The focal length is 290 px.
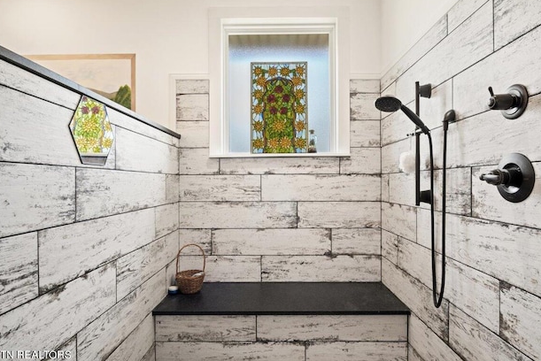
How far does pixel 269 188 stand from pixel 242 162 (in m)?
0.29

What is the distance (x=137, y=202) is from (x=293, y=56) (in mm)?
1657

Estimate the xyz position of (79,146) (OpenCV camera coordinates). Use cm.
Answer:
(-69, -12, 105)

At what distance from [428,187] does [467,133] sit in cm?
39

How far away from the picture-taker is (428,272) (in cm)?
148

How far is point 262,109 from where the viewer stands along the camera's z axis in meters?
2.33

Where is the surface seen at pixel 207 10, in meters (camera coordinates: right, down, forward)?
(-0.47, -1.29, 2.20)

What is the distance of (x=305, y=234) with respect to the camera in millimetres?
2146

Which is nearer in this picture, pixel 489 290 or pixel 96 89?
pixel 489 290

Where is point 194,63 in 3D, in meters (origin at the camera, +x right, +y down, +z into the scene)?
(-0.58, -0.89, 2.21)

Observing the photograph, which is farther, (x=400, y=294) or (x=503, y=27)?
(x=400, y=294)

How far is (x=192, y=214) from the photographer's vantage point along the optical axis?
2.16m

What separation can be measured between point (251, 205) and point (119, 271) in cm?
102

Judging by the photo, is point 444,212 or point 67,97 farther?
point 444,212

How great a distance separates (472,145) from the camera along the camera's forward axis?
114cm

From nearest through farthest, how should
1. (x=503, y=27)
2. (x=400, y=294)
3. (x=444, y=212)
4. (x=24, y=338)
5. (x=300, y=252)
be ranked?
(x=24, y=338) < (x=503, y=27) < (x=444, y=212) < (x=400, y=294) < (x=300, y=252)

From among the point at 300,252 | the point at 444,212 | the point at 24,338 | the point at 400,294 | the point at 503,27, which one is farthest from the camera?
the point at 300,252

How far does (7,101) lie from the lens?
0.78 meters

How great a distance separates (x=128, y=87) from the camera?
2217mm

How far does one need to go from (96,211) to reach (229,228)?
1099 millimetres

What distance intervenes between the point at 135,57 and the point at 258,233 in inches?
63.6

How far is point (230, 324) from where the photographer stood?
1.71 metres

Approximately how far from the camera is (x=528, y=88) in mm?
881
